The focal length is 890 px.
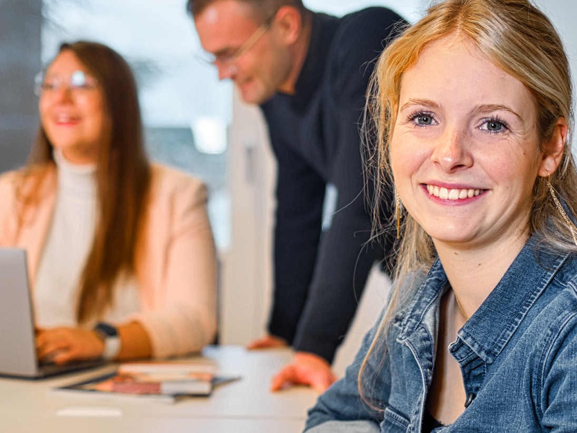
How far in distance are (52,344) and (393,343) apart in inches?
27.3

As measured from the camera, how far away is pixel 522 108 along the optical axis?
31.2 inches

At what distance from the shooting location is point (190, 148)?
9.96ft

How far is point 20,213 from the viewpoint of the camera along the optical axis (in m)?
2.07

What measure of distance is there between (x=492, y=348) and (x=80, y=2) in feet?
8.05

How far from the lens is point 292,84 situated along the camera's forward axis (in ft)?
5.97

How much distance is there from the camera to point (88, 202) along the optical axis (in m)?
2.09

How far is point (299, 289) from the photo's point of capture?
2.07 meters

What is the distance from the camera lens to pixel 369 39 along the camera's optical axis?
59.9 inches

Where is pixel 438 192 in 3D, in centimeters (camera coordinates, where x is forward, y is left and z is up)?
(82, -13, 2)

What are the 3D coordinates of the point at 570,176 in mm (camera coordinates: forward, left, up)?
(864, -261, 37)

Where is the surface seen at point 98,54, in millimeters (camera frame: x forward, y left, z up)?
(2029, 438, 374)

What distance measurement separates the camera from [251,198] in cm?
300

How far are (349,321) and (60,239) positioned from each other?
93 centimetres

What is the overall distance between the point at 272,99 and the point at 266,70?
0.61 feet

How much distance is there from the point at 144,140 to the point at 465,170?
1.37m

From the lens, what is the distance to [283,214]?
7.06 ft

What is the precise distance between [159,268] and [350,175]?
64cm

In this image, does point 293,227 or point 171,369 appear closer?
point 171,369

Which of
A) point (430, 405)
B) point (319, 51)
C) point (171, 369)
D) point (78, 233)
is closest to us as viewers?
point (430, 405)

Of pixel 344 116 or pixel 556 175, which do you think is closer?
pixel 556 175

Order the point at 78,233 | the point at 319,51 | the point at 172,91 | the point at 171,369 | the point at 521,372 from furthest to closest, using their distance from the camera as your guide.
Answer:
the point at 172,91 > the point at 78,233 > the point at 319,51 > the point at 171,369 > the point at 521,372
